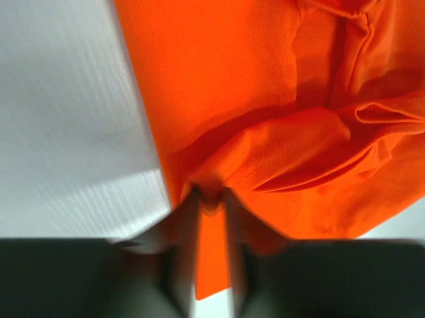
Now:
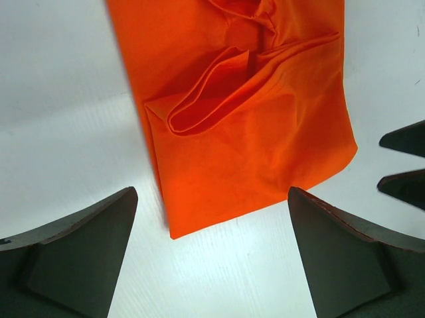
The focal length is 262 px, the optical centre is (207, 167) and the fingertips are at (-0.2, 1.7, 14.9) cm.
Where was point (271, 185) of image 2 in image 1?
[325, 234]
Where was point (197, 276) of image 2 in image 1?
out of view
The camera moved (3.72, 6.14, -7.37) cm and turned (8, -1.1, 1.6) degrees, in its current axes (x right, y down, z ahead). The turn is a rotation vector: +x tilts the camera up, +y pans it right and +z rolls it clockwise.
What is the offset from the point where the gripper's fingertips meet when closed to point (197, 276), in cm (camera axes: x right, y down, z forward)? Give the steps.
Match in image 1: out of view, so can't triangulate
Estimated depth ≈ 31.1 cm
Right of the camera = (x − centre x) × depth / focal length = (197 − 207) × 31.1 / 262 = -1.2 cm
Down from the camera = (y − centre y) × depth / focal length = (276 − 167) × 31.1 / 262 = 12.9 cm
From the fingertips = (right, down, depth) − fingertips = (-1.2, 12.9, 31.1) − (-0.2, 1.7, 14.9) = (-1.0, 11.2, 16.2) cm
Is that point where the fingertips would close? no
